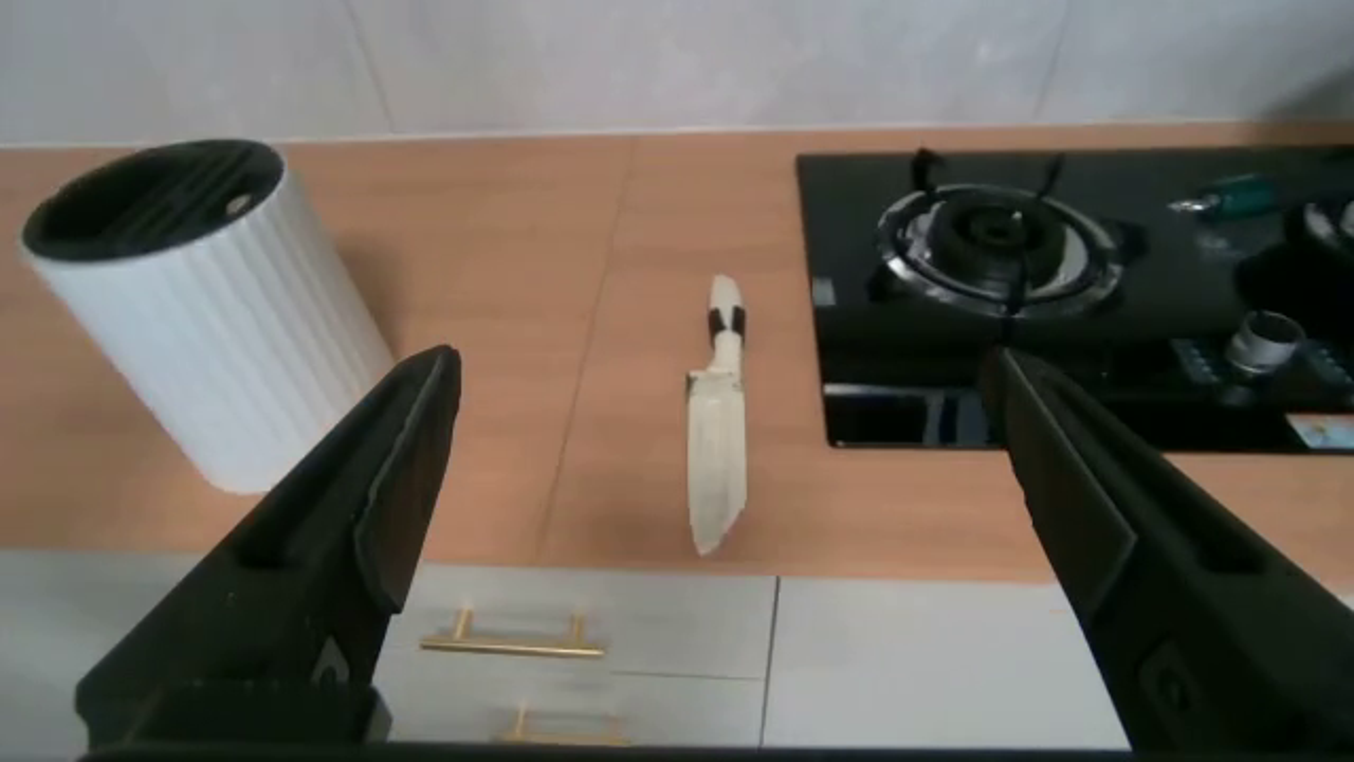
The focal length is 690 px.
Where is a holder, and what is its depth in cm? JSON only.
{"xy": [202, 307], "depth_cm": 38.6}
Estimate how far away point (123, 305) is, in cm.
35.7
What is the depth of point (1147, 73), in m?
0.730
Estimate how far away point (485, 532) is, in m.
0.424
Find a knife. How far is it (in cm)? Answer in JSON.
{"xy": [720, 432], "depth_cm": 45.0}
